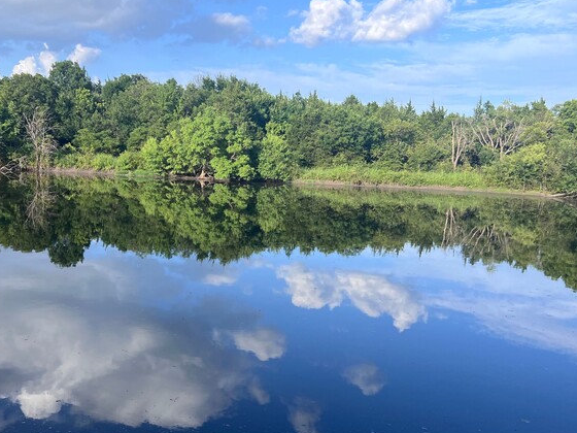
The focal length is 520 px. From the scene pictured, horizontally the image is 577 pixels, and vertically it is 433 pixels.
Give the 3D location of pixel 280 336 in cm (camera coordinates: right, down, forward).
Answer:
(-14, 204, 875)

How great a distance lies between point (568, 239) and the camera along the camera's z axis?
23.2 m

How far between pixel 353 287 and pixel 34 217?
13.4m

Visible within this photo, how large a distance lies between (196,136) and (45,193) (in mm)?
21300

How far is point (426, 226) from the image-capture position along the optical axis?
25.4 meters

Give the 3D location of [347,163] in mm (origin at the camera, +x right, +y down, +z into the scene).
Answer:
(6633, -6003, 59894)

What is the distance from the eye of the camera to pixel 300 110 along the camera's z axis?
6892cm

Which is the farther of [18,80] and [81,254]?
[18,80]

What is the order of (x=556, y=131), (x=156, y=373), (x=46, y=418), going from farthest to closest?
1. (x=556, y=131)
2. (x=156, y=373)
3. (x=46, y=418)

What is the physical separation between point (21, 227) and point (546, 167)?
51236 millimetres

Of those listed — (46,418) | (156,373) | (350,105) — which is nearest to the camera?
(46,418)

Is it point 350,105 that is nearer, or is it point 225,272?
point 225,272

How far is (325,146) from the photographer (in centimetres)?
5982

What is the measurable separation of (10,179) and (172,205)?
718 inches

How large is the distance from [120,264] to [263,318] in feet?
17.2

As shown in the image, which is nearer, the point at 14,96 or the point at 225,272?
the point at 225,272

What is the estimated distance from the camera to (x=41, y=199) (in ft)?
82.9

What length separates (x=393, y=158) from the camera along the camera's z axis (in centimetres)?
6016

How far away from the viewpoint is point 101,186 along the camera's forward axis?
36606 mm

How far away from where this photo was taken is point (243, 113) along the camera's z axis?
61.0 m

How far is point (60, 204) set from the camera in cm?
2380

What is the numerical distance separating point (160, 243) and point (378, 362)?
9903 mm

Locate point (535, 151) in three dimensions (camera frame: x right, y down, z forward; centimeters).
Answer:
(2489, -659, 5518)
